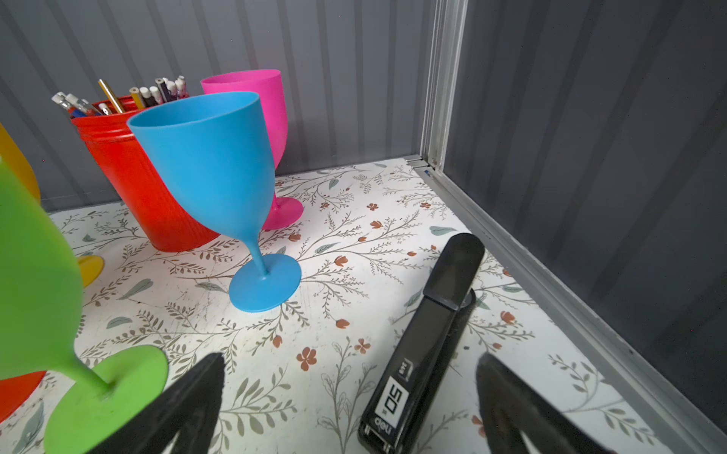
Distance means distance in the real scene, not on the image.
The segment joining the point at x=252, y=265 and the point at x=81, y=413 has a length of 6.3 inches.
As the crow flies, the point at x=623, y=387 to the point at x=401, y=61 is 18.2 inches.
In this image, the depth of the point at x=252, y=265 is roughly 11.3 inches.
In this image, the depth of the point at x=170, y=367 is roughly 8.2 inches.
